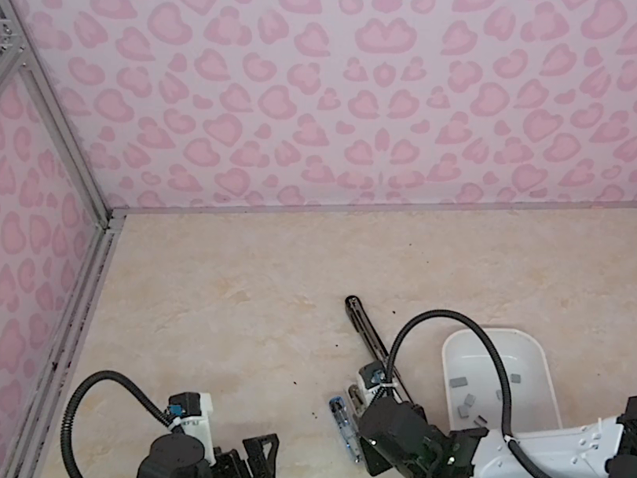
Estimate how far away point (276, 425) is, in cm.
93.5
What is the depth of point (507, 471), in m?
0.591
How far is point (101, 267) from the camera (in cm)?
116.9
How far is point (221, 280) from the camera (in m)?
1.125
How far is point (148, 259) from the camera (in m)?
1.170
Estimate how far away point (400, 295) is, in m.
1.091
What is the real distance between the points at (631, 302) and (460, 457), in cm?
59.5
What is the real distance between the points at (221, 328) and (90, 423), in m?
0.257
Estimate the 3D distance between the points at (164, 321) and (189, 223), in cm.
24.2
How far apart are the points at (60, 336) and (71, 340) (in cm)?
5.7
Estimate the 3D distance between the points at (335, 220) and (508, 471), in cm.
71.9
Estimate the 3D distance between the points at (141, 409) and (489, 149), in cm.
80.5
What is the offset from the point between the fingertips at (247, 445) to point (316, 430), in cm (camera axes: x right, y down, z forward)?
9.0, 1.3, 11.4
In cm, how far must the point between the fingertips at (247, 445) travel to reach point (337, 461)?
15.5
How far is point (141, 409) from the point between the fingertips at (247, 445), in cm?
18.0
